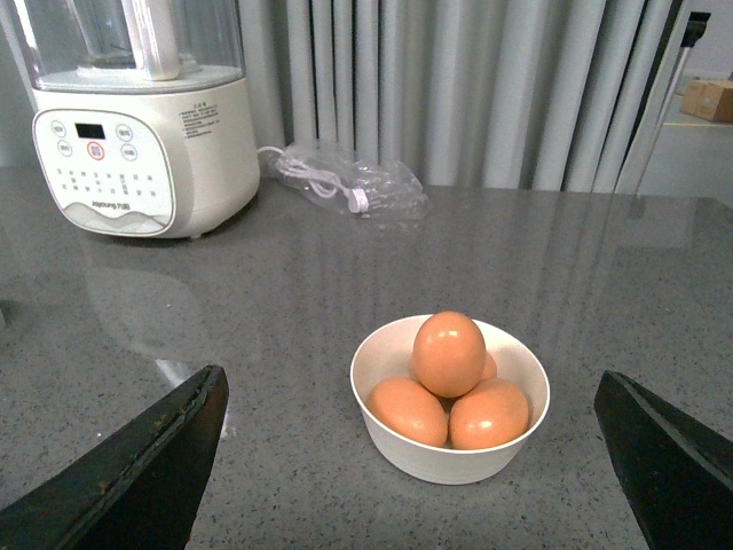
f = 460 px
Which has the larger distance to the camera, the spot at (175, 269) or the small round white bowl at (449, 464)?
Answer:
The spot at (175, 269)
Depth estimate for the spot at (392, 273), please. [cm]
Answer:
About 46.7 cm
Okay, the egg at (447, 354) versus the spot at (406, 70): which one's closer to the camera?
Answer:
The egg at (447, 354)
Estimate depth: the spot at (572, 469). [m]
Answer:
About 0.270 m
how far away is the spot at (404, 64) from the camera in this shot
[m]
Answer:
About 0.628 m
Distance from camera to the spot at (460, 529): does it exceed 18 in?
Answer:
No
